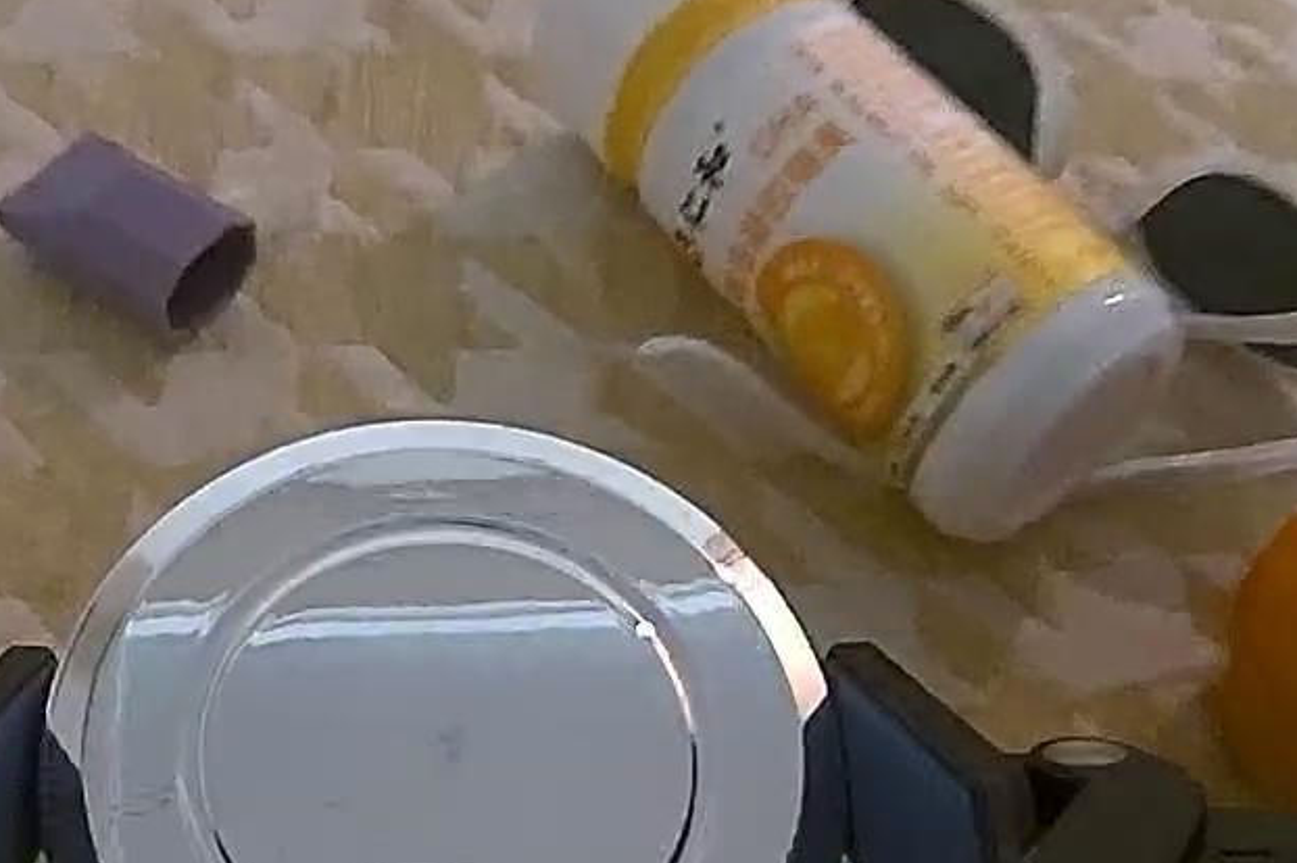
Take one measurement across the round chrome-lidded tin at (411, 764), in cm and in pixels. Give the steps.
True span ~ 6.8 cm
Opposite edges: (44, 756), (842, 774)
Span in pixels = sqrt((842 - 44)**2 + (774 - 756)**2) = 798 px
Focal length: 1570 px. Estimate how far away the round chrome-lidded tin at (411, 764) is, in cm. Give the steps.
Distance from the camera = focal length * true span / span in pixels = 1570 * 6.8 / 798 = 13.4 cm
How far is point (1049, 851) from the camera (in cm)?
8.4
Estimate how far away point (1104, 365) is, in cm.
18.6
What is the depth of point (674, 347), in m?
0.22
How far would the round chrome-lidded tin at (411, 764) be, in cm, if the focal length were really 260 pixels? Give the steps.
Distance from the camera = focal length * true span / span in pixels = 260 * 6.8 / 798 = 2.2 cm
